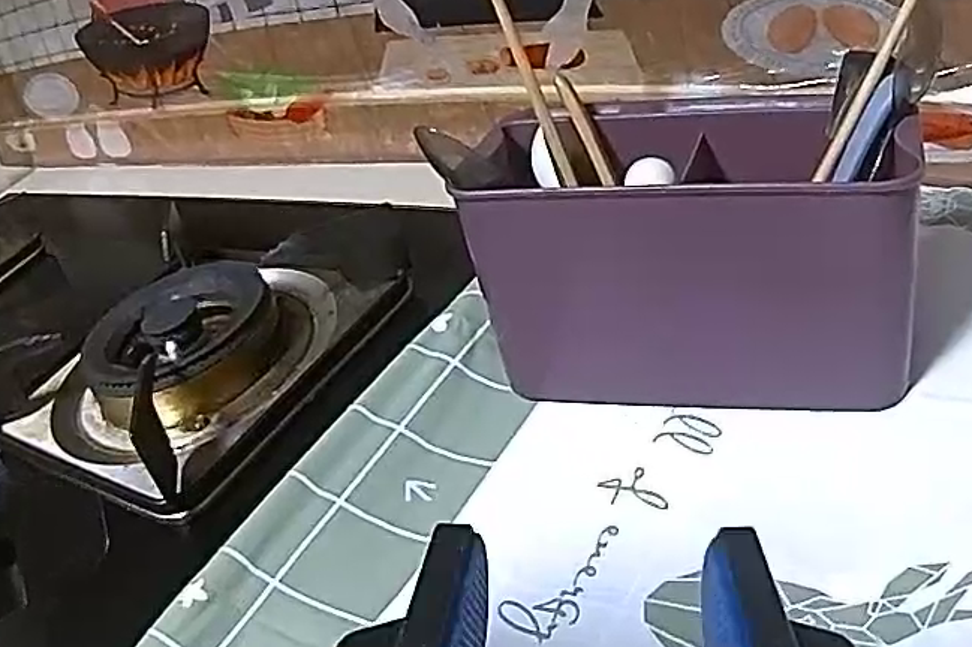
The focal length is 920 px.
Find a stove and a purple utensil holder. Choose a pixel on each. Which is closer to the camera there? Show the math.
Stove: pixel (149, 304), depth ~ 49.9 cm
Purple utensil holder: pixel (764, 291), depth ~ 35.4 cm
Compare the depths: 35.4 < 49.9
Answer: purple utensil holder
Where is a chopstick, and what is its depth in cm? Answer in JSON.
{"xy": [864, 95], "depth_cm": 36.3}
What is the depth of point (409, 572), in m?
0.346
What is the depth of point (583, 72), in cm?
59.6
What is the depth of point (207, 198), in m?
0.710
